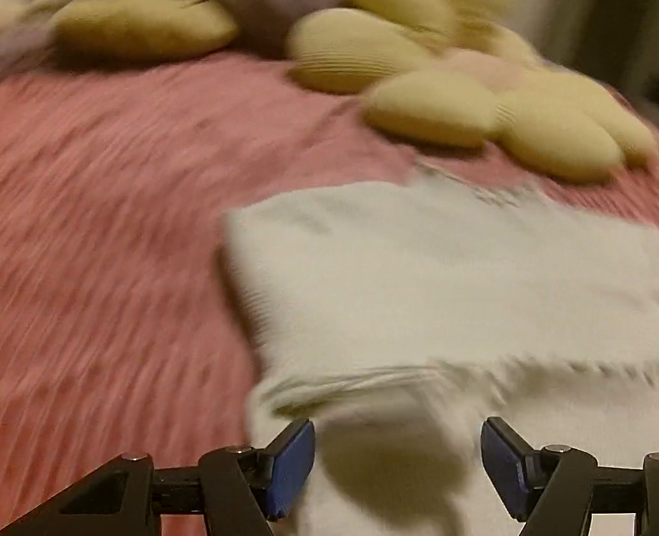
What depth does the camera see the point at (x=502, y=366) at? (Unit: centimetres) The depth is 25 cm.
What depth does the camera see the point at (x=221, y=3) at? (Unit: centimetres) The depth is 66 cm.
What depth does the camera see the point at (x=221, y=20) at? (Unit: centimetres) The depth is 66 cm.
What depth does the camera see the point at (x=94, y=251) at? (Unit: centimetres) The depth is 30 cm.
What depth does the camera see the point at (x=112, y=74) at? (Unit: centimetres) The depth is 60 cm.
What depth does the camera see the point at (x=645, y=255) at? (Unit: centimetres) The depth is 37 cm.
